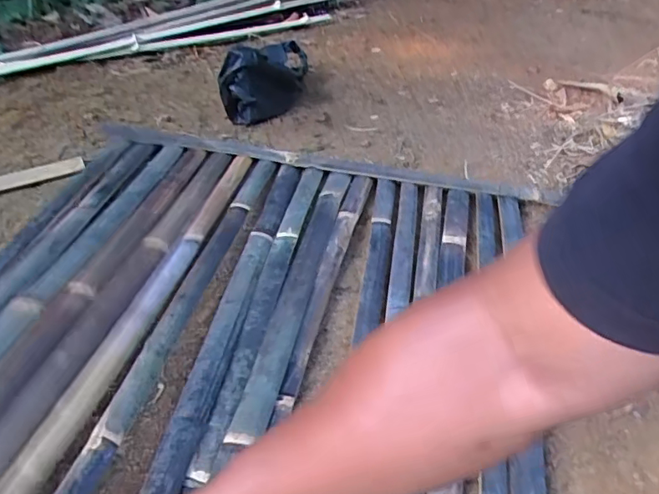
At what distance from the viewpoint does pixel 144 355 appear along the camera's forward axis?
64.0 centimetres

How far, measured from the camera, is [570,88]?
1384 mm

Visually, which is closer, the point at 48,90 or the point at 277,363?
the point at 277,363

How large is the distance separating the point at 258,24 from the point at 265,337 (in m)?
1.180

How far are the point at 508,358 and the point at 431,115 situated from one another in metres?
1.070

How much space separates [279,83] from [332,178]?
298 millimetres

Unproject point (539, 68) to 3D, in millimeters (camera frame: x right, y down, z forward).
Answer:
(587, -497, 1470)

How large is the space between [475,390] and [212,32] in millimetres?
1495

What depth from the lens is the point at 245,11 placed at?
1.661 m

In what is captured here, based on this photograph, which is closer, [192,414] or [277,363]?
[192,414]

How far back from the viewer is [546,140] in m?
1.188

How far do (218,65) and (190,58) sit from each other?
0.273ft

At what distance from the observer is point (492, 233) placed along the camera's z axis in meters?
0.893

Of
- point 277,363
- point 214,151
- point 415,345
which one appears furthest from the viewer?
point 214,151

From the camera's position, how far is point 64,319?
0.694 m

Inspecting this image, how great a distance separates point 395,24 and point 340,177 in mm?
912

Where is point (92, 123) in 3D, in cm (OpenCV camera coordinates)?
(-51.9, -27.1, 115.6)

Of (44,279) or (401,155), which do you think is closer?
(44,279)

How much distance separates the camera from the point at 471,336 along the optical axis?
281 millimetres

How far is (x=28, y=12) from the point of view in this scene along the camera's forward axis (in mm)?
1575

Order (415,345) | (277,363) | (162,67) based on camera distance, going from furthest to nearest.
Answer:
(162,67)
(277,363)
(415,345)

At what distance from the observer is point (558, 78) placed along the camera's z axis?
1.431m

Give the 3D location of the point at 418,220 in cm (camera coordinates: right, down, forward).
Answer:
(15.7, -4.6, 92.9)
